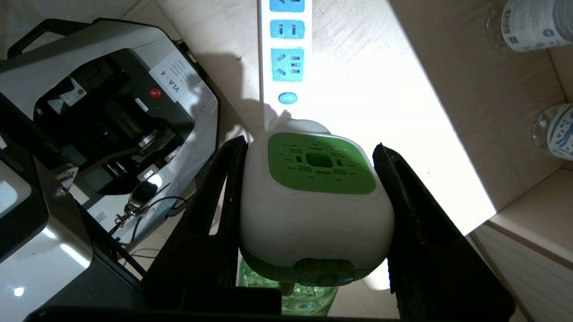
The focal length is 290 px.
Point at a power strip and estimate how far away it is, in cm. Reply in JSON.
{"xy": [283, 49], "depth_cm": 29.4}
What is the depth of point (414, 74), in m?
0.35
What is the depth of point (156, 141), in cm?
93.8
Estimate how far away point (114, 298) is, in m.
0.29
